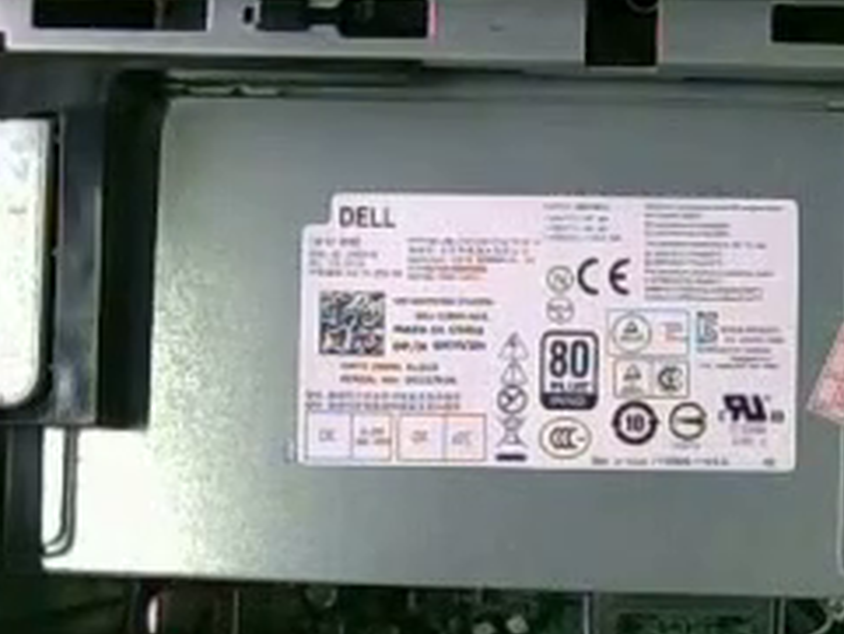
- Give me the width of the grey metal box, please.
- 106mm
- distance from camera to the grey metal box?
- 216mm
